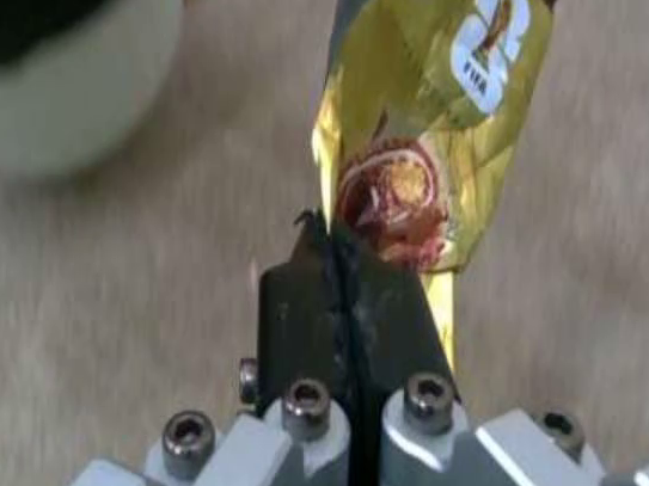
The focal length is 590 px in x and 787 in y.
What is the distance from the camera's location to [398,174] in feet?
0.474

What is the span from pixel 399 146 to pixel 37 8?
19.0 cm

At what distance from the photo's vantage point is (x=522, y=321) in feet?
1.091

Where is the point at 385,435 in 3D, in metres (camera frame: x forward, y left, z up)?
(0.092, -0.009, -0.023)

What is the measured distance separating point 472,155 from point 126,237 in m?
0.307

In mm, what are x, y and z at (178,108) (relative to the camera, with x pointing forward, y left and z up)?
(480, 122, 85)

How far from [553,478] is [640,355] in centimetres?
27.7

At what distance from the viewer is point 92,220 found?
0.413m

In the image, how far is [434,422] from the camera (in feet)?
0.298

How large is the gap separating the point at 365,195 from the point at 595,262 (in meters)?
0.254

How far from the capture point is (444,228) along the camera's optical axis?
5.79 inches

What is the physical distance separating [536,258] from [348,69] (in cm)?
25.1

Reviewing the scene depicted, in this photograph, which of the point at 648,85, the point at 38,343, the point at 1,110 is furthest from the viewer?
the point at 648,85

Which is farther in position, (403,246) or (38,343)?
(38,343)

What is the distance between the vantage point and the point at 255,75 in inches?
19.38

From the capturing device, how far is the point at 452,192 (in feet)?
0.483

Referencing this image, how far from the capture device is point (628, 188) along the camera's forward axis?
1.254ft

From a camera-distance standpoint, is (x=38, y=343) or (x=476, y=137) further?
(x=38, y=343)

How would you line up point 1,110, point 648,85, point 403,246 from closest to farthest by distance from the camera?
point 403,246 < point 1,110 < point 648,85

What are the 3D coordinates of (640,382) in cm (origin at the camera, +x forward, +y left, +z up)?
(30.6, -15.8, -5.3)

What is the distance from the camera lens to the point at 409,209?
0.477 feet

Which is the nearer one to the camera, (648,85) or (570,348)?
(570,348)

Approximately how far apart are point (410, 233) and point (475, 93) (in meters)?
0.030
